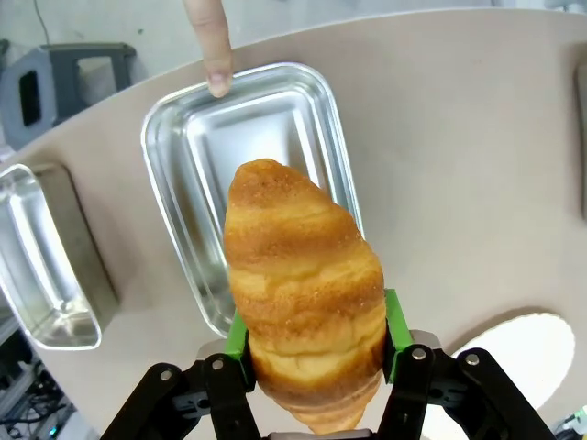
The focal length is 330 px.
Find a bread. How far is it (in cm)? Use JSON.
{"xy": [302, 294], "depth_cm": 10.5}
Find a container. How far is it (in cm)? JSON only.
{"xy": [174, 137], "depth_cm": 23.3}
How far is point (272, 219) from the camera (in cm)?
10.5
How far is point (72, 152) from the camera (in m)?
0.26
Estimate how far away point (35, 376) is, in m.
1.26
